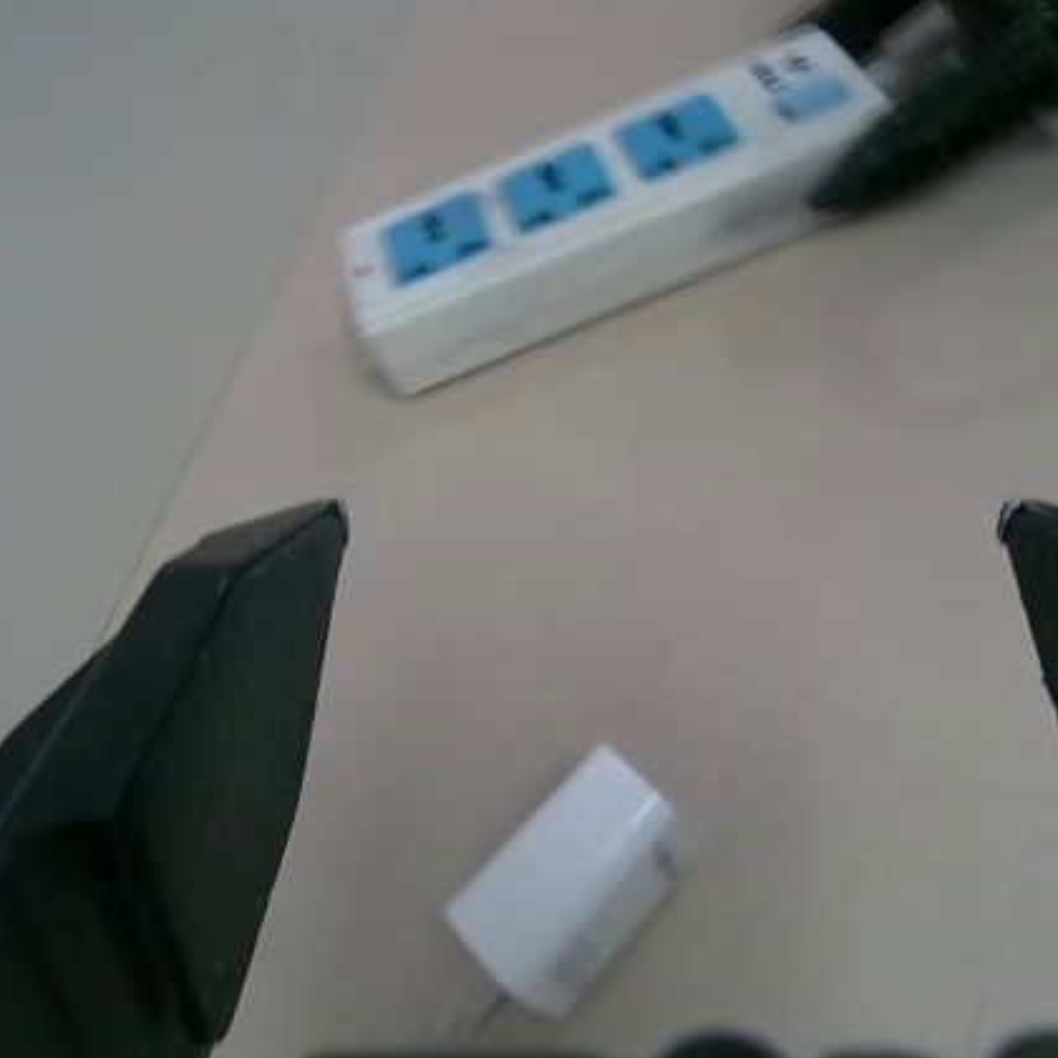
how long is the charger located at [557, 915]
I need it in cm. 4.7cm
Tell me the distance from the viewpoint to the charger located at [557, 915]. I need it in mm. 189mm
